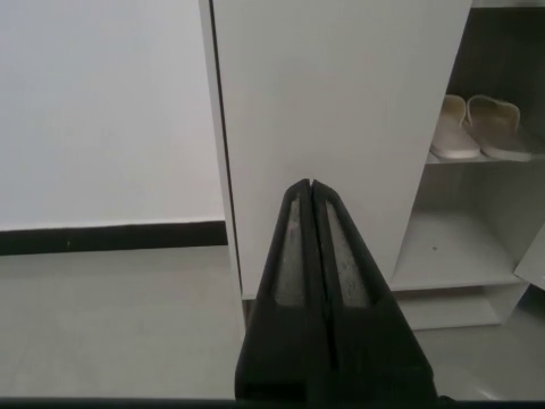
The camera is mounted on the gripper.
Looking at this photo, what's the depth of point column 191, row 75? ~498 millimeters
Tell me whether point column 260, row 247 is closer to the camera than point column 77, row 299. yep
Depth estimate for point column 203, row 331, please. ~558 millimeters
